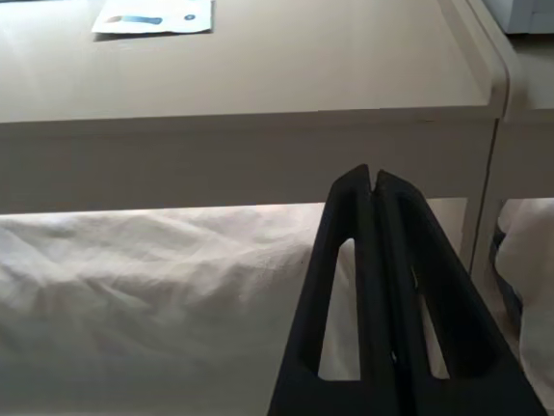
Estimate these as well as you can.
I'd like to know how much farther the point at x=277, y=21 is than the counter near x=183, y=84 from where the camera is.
10.6 cm

